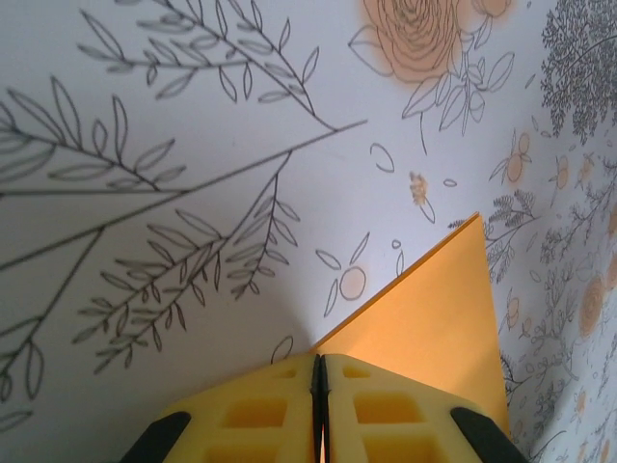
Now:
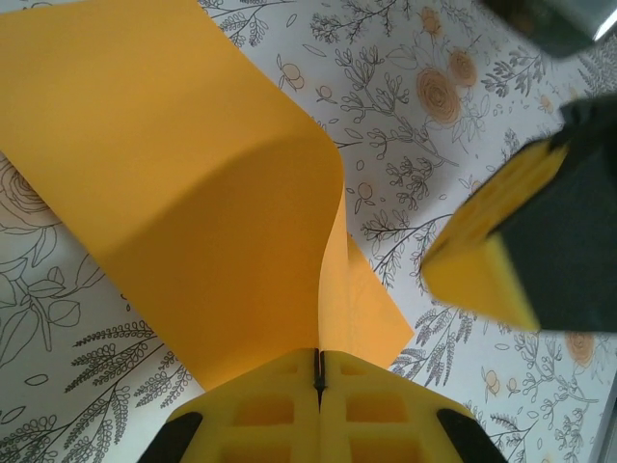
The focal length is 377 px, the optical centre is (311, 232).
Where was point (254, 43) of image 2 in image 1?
[499, 279]
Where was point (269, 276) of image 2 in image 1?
out of view
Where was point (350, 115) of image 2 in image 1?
[534, 347]
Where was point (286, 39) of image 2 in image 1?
[522, 267]
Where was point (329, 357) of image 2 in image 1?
on the gripper
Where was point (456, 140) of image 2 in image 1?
[586, 352]
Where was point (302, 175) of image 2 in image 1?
hidden
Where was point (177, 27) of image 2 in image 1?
[454, 276]
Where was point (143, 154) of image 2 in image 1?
hidden
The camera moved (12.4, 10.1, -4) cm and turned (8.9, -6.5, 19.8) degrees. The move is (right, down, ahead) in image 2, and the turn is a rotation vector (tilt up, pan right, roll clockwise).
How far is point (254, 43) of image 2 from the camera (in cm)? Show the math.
Match in image 1: (499, 279)
Lens distortion: small
Corrected for the turn = (499, 279) rotated by (-8.9, 6.5, -19.8) degrees = (575, 263)
Disparity in x = 575 - 254 = 321 px
Pixels from centre = 575 - 311 = 264 px
Depth = (focal length * move right - pixels from centre * move ahead) / disparity = (377 * 12.4 - 264 * (-4)) / 321 = (4674.8 - (-1056)) / 321 = 5730.8 / 321 = 17.9 cm
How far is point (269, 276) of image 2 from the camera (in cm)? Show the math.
Match in image 1: out of view, so can't triangulate
Depth ≈ 15.8 cm
